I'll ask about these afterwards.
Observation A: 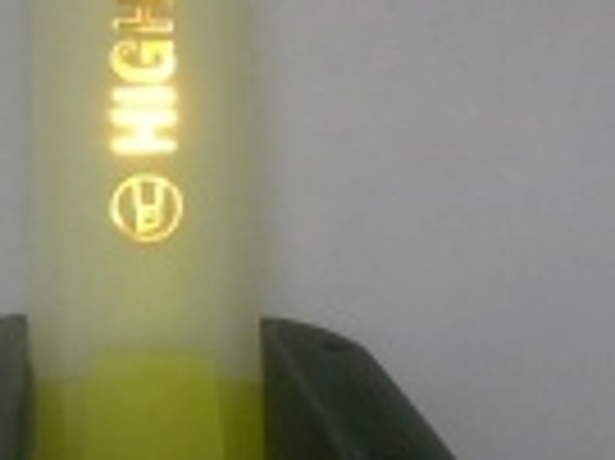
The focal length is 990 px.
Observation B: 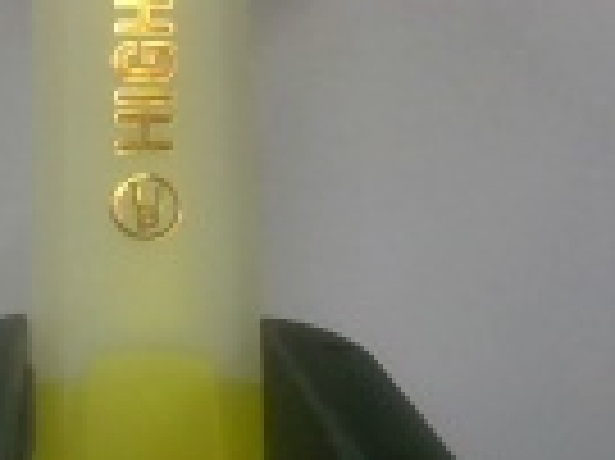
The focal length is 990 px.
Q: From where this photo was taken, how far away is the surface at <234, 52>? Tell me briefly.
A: About 0.096 metres.
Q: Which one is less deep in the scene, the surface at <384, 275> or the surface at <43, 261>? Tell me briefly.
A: the surface at <43, 261>
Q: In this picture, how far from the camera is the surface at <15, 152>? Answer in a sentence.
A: It's about 0.176 metres away.
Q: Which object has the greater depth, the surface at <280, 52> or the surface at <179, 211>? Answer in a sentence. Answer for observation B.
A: The more distant is the surface at <280, 52>.
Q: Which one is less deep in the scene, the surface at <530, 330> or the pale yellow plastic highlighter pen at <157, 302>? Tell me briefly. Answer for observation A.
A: the pale yellow plastic highlighter pen at <157, 302>
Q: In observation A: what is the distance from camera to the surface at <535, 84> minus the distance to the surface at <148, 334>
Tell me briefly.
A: Approximately 0.055 metres.
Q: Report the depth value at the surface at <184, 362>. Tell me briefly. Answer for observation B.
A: 0.085 metres, roughly.
